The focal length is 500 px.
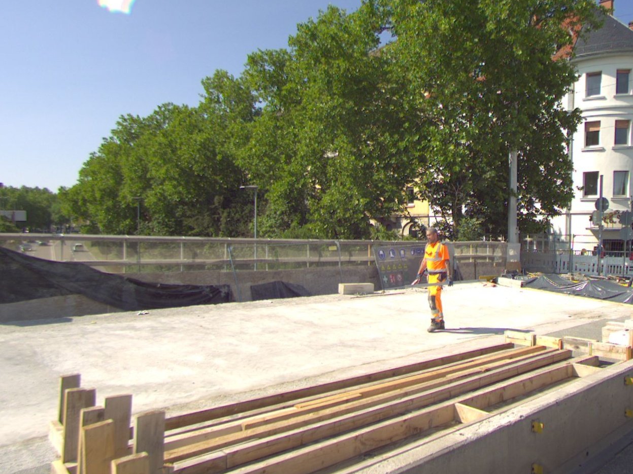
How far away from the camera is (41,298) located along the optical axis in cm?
991

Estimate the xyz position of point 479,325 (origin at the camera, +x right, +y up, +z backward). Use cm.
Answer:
(314, -163, -945)

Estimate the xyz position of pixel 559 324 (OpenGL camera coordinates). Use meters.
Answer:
(4.82, -1.67, -9.62)

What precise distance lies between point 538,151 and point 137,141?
155 ft

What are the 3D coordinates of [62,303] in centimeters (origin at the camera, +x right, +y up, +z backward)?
(-488, -124, -1016)

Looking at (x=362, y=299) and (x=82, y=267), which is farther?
(x=362, y=299)

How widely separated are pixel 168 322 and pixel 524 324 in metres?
6.63

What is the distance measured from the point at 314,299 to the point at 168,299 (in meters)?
3.27

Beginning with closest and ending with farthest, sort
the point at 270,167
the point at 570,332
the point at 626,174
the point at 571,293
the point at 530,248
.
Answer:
the point at 570,332 → the point at 571,293 → the point at 530,248 → the point at 270,167 → the point at 626,174

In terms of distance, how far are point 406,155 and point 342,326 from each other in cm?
1454

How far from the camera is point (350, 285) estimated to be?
13152mm

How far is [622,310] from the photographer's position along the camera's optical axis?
11444 millimetres

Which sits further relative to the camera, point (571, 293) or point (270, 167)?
point (270, 167)

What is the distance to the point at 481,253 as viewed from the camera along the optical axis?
780 inches

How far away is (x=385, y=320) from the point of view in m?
9.62

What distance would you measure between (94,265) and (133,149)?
2098 inches

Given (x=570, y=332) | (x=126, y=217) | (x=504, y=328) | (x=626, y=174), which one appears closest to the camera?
(x=570, y=332)

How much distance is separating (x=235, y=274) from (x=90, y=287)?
10.7 ft

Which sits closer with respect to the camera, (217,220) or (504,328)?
(504,328)

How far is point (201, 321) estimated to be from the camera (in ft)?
30.0

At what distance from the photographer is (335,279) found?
1457 cm

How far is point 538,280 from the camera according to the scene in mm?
16788

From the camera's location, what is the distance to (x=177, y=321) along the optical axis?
907 centimetres
